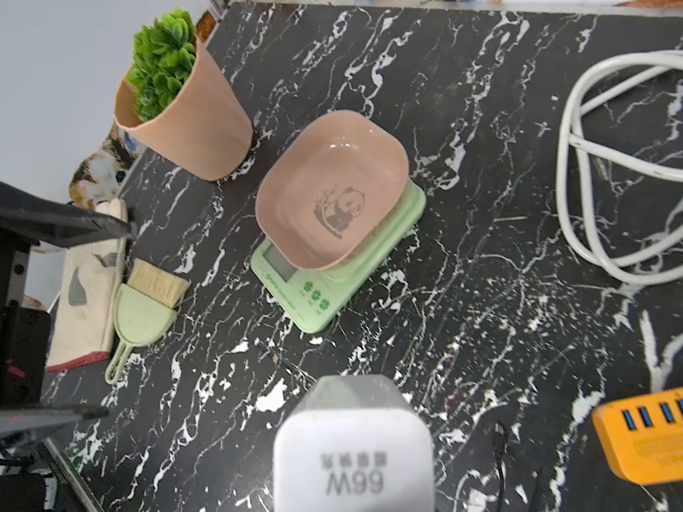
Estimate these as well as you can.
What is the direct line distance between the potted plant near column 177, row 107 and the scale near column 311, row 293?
roughly 24.6 cm
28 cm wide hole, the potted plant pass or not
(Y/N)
Y
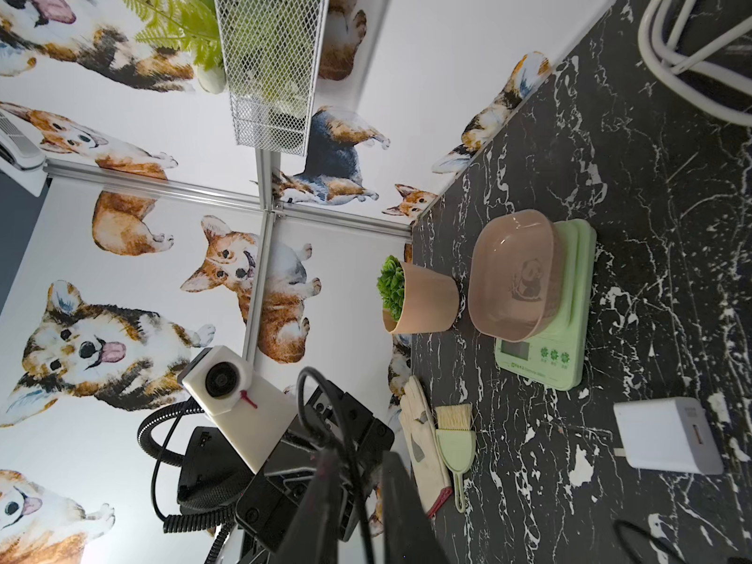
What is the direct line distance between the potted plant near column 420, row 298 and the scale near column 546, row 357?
roughly 23.9 cm
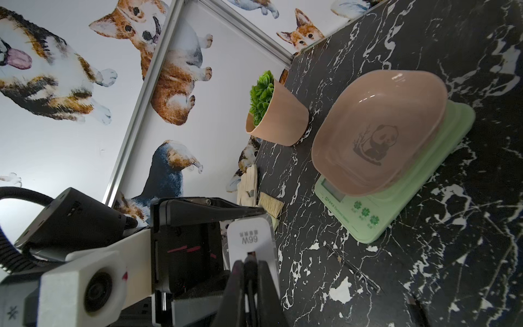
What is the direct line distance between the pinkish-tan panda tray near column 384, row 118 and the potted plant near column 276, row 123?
roughly 21.4 cm
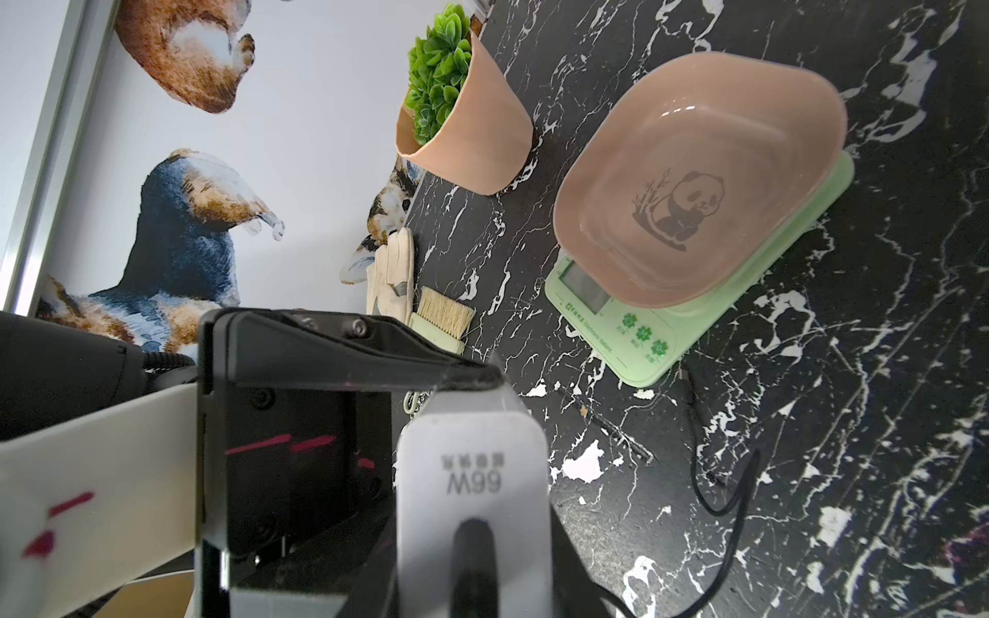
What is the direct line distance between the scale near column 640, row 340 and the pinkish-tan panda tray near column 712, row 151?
roughly 13.0 cm
